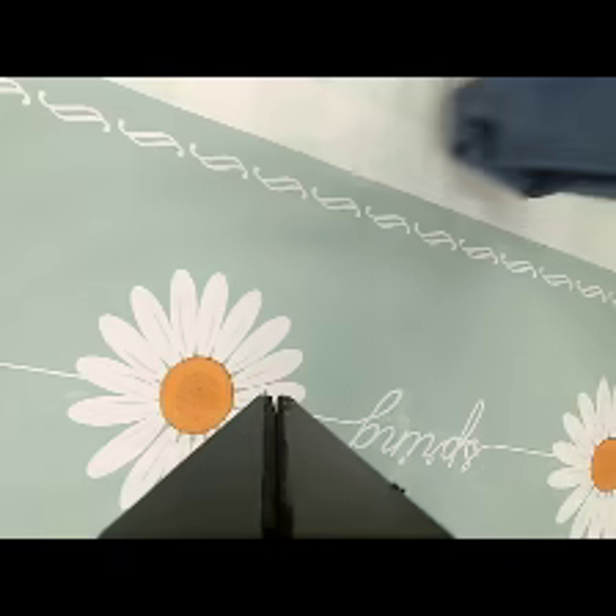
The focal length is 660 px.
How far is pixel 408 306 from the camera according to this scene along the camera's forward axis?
0.374m

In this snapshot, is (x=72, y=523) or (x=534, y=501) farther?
(x=534, y=501)

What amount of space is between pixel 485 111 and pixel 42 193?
0.231 m

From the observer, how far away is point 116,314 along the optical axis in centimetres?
29.9

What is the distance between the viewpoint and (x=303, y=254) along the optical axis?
0.342 metres

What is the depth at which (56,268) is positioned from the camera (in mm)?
286

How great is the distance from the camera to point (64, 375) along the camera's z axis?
0.948 feet

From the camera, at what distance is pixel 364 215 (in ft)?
1.178

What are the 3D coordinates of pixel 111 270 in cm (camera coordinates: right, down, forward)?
(-7.9, -2.2, 29.7)

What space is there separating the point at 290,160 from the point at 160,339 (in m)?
0.113

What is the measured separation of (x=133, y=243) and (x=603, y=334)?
1.072 ft

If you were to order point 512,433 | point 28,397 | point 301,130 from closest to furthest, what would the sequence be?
point 28,397 → point 301,130 → point 512,433

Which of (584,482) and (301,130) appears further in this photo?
(584,482)

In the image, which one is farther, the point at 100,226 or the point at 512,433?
the point at 512,433

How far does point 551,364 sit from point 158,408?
0.857 ft

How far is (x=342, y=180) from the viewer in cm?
35.2

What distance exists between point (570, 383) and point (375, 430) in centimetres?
15.8

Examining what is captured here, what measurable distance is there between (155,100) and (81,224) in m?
0.068

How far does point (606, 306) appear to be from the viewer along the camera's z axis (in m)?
0.452

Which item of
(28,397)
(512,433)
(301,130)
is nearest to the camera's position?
(28,397)

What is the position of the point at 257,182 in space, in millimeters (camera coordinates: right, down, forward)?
(-15, -68, 329)

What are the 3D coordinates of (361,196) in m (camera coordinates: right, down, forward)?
(0.040, -0.066, 0.358)

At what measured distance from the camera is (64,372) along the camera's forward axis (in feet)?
0.948
